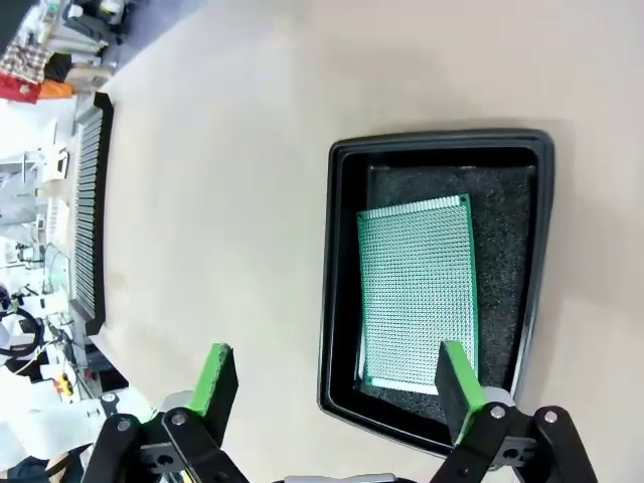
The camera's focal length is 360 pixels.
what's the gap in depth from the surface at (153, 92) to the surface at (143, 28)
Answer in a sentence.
The surface at (143, 28) sits 217.6 centimetres further back.

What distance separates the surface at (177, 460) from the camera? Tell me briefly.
Close to 10.2 centimetres.

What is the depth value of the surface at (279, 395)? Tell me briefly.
Looks like 31.4 centimetres.

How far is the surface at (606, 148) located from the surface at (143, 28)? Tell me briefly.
Roughly 369.7 centimetres in a straight line.

